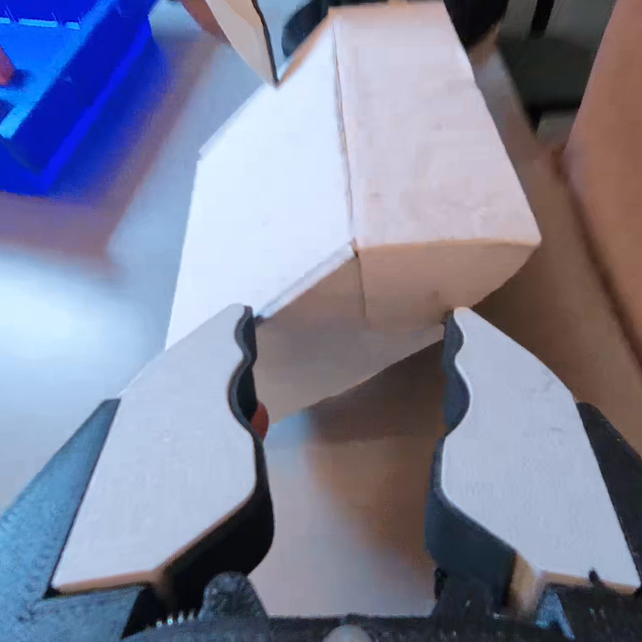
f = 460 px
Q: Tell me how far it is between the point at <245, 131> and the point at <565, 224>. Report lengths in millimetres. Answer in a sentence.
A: Between the point at <245, 131> and the point at <565, 224>, the distance is 191 mm.
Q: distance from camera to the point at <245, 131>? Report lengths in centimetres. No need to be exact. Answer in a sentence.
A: The point at <245, 131> appears at a camera distance of 22 cm.
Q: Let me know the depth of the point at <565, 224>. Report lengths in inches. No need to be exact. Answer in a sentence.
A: The point at <565, 224> is at a depth of 11 in.
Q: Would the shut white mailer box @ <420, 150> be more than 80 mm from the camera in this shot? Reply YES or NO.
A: YES.
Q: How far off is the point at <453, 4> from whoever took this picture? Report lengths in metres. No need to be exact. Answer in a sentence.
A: Seen from the camera, the point at <453, 4> lies at a depth of 0.36 m.
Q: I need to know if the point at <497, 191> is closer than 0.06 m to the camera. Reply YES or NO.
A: NO.
